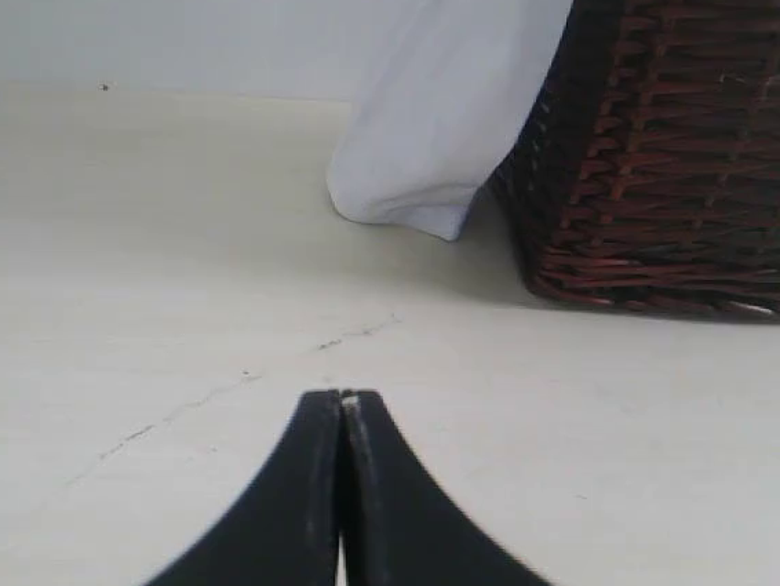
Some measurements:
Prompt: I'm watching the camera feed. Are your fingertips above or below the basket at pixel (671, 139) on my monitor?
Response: below

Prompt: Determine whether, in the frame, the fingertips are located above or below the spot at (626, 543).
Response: above

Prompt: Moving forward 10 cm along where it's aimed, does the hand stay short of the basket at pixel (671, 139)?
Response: yes

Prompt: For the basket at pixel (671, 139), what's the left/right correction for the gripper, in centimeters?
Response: right by 17 cm

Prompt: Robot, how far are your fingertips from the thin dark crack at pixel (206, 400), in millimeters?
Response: 244 mm

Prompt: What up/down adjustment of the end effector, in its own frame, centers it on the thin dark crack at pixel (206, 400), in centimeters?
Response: down by 12 cm

